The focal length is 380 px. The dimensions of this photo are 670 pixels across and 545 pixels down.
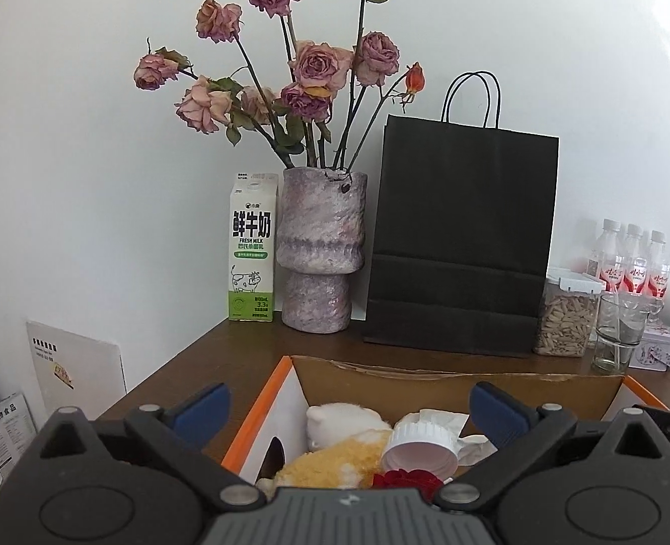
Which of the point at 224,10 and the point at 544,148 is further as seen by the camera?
the point at 544,148

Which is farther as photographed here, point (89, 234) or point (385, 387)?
point (89, 234)

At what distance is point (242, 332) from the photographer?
21.03 inches

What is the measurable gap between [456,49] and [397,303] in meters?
0.438

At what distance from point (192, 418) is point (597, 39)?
0.809m

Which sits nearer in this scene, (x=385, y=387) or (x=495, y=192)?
(x=385, y=387)

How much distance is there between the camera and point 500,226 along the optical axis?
1.570 ft

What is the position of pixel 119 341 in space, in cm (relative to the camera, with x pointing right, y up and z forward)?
(-50.3, -15.3, 76.3)

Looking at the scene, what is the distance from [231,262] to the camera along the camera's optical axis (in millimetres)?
564

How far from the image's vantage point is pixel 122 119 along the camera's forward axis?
66.3cm

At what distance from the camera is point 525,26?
1.637ft

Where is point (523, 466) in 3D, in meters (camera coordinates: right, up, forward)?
(0.038, -0.039, 0.062)

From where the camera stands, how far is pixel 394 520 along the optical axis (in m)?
0.050

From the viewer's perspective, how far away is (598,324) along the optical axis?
1.531ft

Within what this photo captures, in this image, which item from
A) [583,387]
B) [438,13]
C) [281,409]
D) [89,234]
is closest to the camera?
[281,409]

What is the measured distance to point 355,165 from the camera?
1.919ft

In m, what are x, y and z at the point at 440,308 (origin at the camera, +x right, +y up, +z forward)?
(0.147, -0.049, 0.509)

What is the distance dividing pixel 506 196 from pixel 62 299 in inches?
39.33

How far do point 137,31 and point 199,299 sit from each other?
24.30 inches

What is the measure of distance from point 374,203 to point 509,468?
0.534m

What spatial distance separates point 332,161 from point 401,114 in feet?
0.496

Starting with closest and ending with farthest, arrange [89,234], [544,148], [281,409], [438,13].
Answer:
[281,409] → [544,148] → [438,13] → [89,234]

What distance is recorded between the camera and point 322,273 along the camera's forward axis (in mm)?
525
